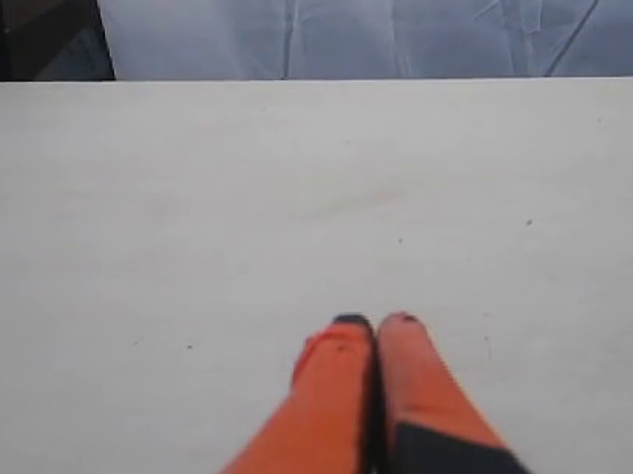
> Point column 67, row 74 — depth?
roughly 98.4 centimeters
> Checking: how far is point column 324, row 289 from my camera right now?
roughly 44.4 centimeters
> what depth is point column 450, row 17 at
roughly 79.2 centimeters
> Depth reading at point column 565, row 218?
roughly 48.6 centimeters
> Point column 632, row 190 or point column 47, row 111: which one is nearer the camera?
point column 632, row 190
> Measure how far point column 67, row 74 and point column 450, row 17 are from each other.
roughly 49.9 centimeters
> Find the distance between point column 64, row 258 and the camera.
roughly 48.9 centimeters
